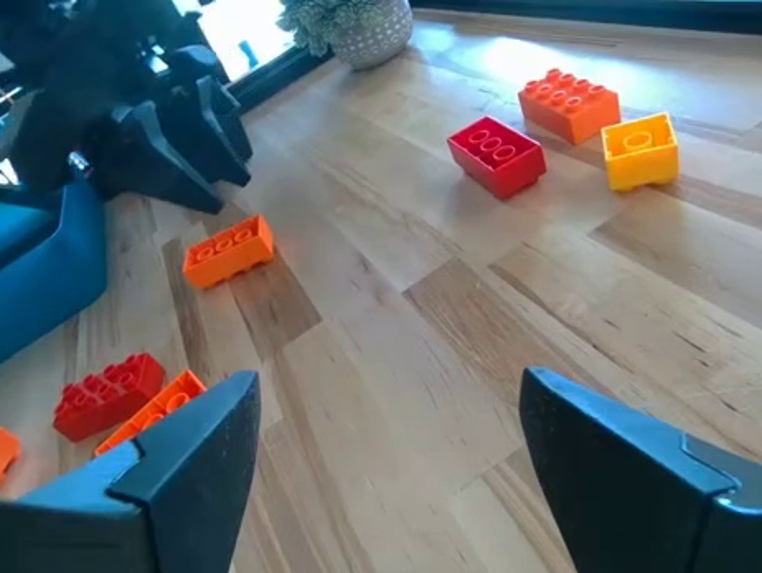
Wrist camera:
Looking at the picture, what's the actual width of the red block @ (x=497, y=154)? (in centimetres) 3.7
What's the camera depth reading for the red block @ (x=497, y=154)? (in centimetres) 32.4
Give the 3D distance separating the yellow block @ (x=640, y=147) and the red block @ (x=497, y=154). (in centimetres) 8.0
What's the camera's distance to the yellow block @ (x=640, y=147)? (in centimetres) 26.9
